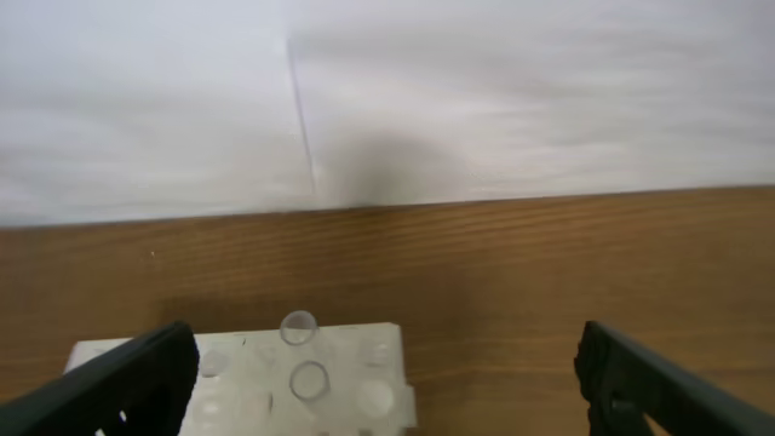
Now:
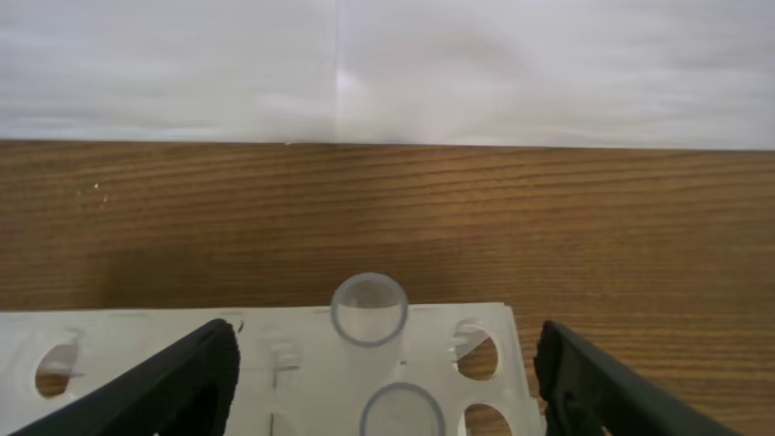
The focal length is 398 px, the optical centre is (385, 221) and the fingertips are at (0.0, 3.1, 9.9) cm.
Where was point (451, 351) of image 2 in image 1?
[362, 353]
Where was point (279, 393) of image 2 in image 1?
[270, 379]
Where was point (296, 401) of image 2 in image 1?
[278, 383]
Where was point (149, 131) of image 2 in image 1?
[186, 211]
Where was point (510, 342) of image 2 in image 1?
[395, 346]
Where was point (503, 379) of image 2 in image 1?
[388, 367]
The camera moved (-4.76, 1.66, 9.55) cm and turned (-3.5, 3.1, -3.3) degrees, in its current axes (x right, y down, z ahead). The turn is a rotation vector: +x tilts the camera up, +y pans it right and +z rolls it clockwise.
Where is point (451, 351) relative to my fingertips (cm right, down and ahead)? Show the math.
Match in image 1: (362, 353)
Lens distortion: small
Corrected for the turn = (362, 353) rotated by (3.5, -3.1, 3.3) degrees = (334, 325)
Shift in x = 334 - 451 = -117 px
Pixels from centre = 334 - 385 = -51 px
Depth = (focal length * move right - pixels from centre * move ahead) / shift = (398 * (-4.76) - (-51) * 9.55) / (-117) = (-1894.48 - (-487.05)) / (-117) = -1407.43 / (-117) = 12.0 cm
Right of the camera = (x - centre x) * depth / focal length = (451 - 385) * 12.0 / 398 = 2.0 cm
Down from the camera = (y - centre y) * depth / focal length = (351 - 221) * 12.0 / 398 = 3.9 cm
From the fingertips = (right, down, depth) - fingertips = (2.0, 3.9, 12.0) - (0.0, 3.1, 9.9) = (2.0, 0.8, 2.1) cm
Would the fingertips close on that exact spot? maybe
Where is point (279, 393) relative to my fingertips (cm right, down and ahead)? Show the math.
Match in image 1: (270, 379)
Lens distortion: small
Corrected for the turn = (270, 379) rotated by (3.5, -3.1, 3.3) degrees = (241, 347)
Shift in y = 347 - 393 = -46 px
Pixels from centre = 347 - 221 = 126 px
Depth = (focal length * move down - pixels from centre * move ahead) / shift = (398 * 1.66 - 126 * 9.55) / (-46) = (660.68 - 1203.3) / (-46) = -542.62 / (-46) = 11.8 cm
Right of the camera = (x - centre x) * depth / focal length = (279 - 385) * 11.8 / 398 = -3.1 cm
Down from the camera = (y - centre y) * depth / focal length = (393 - 221) * 11.8 / 398 = 5.1 cm
From the fingertips = (right, down, depth) - fingertips = (-3.1, 5.1, 11.8) - (0.0, 3.1, 9.9) = (-3.1, 2.0, 1.9) cm
Would the fingertips close on that exact spot? no
